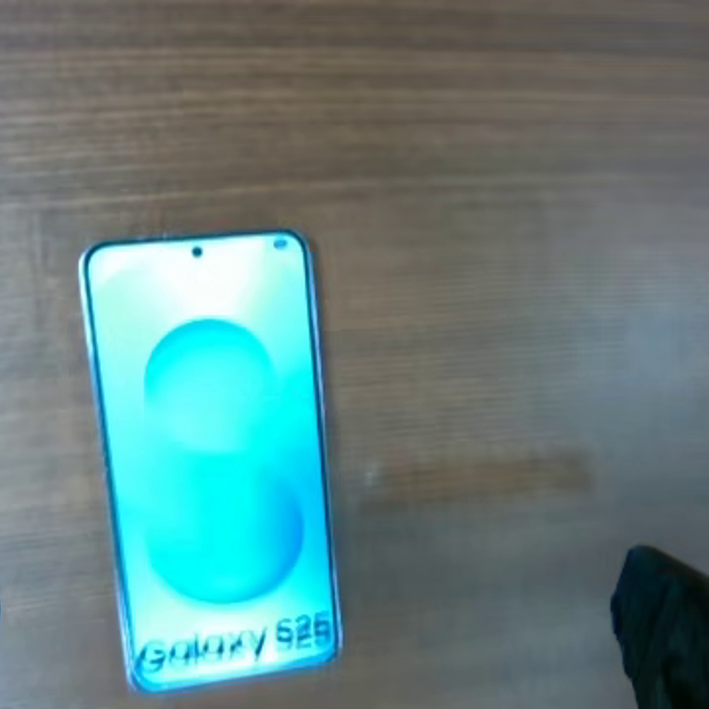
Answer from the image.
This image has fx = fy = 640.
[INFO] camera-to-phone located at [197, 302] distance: 20.0 cm.
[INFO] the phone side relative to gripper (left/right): Left.
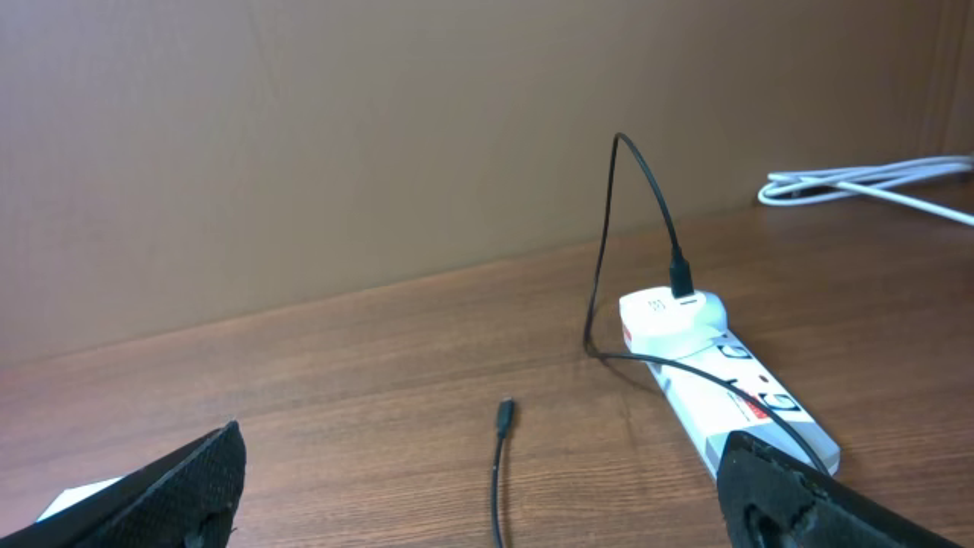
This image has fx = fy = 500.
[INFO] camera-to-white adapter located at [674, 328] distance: 33.3 cm.
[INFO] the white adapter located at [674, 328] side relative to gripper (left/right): Right.
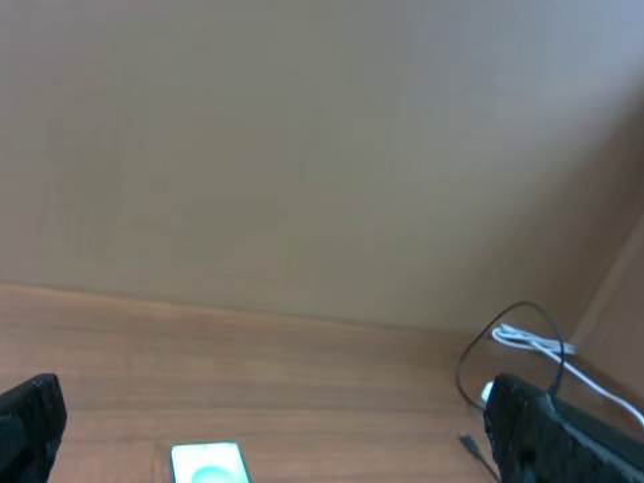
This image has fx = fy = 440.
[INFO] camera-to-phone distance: 40.6 cm.
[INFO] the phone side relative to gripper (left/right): Left.
